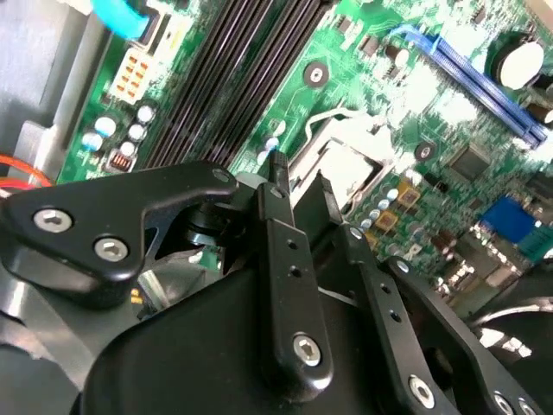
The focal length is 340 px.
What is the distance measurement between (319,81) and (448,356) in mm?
116

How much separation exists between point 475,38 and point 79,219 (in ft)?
0.559

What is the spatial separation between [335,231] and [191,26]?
0.319 ft

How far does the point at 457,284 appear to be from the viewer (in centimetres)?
22.7

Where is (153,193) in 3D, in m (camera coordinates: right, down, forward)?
(-0.031, -0.003, 0.088)

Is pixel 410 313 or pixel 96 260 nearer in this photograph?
pixel 96 260

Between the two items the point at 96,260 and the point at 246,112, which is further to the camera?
the point at 246,112

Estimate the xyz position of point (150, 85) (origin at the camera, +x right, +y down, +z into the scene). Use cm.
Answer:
(-5.2, -5.1, 14.3)

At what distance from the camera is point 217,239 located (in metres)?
0.108

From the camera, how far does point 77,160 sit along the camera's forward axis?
0.512ft

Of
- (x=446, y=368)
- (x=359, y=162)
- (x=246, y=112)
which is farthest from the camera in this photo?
(x=359, y=162)

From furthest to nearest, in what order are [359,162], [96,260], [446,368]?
1. [359,162]
2. [446,368]
3. [96,260]

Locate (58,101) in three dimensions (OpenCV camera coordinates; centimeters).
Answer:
(-9.9, -4.8, 15.4)

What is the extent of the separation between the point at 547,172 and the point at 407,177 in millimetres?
85

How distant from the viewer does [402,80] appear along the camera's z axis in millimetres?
156

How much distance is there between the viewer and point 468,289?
22.7 centimetres

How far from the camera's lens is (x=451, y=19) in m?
0.144

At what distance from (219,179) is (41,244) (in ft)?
0.186

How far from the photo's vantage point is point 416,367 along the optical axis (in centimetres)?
7.2

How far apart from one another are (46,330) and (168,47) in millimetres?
109

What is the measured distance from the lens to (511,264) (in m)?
0.194

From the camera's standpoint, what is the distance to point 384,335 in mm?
76
